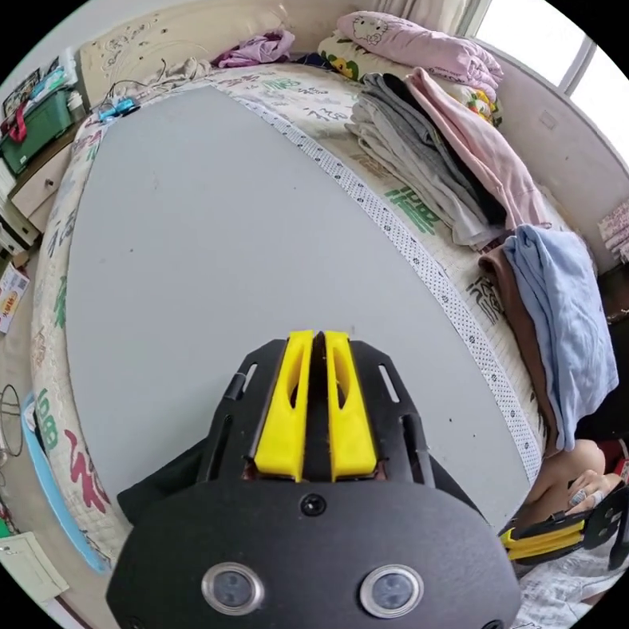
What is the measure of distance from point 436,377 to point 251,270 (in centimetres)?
24.3

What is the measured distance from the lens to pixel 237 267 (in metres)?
0.248

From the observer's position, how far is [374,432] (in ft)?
0.217

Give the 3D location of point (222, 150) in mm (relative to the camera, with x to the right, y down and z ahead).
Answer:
(-179, -321, 348)

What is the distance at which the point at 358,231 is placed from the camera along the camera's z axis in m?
0.293

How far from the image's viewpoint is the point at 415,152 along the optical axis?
33.9 centimetres

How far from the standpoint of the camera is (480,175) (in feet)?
0.916

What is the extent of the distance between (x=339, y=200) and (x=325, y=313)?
0.626 feet

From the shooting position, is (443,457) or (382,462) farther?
(443,457)

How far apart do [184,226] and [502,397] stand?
494 mm

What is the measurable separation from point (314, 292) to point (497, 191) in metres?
0.364

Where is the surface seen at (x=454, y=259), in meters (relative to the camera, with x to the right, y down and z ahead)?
(0.224, -0.091, 0.312)

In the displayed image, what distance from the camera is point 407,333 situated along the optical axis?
24.0 centimetres

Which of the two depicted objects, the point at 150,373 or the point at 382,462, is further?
the point at 150,373

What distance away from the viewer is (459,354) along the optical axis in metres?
0.240

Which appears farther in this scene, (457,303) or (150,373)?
(457,303)

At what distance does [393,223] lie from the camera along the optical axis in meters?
0.312

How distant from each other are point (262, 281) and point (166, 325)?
117 mm

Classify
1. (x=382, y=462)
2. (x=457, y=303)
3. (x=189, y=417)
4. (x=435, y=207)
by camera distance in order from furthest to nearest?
(x=435, y=207), (x=457, y=303), (x=189, y=417), (x=382, y=462)

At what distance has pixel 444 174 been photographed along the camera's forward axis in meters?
0.320

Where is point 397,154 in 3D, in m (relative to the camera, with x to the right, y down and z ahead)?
(0.160, -0.319, 0.361)

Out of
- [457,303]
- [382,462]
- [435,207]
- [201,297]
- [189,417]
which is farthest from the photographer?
[435,207]
